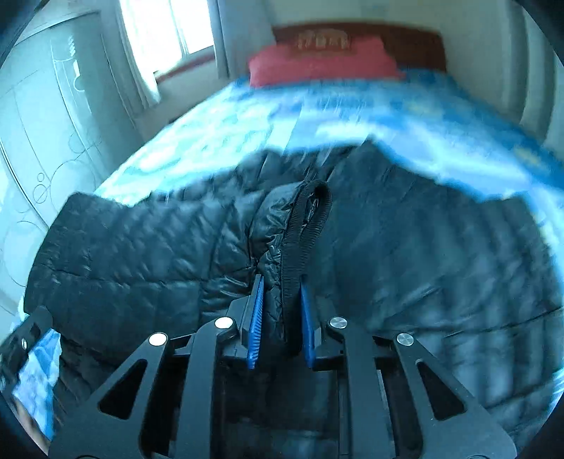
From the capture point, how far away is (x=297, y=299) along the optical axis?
0.103 m

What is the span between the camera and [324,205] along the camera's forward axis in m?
0.137

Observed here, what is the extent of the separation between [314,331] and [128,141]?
2385mm

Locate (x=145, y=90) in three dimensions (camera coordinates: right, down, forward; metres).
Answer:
(-1.151, -1.165, 1.285)

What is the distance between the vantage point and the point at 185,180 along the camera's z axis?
1.088ft

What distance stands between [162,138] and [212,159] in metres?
0.387

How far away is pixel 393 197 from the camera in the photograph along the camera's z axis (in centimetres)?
18.7

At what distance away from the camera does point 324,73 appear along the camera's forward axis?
31.44 inches

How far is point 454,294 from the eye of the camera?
0.364 feet

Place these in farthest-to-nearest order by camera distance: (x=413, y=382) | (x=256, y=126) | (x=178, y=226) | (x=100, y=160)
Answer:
(x=100, y=160), (x=256, y=126), (x=178, y=226), (x=413, y=382)

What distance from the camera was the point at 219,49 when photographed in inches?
41.15

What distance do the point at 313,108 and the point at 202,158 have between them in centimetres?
29.9

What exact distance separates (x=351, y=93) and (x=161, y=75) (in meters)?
1.718

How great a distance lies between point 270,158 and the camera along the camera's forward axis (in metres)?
0.251

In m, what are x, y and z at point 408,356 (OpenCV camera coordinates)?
(0.041, 0.041, 0.052)

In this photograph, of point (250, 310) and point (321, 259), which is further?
point (321, 259)

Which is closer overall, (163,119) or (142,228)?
(142,228)
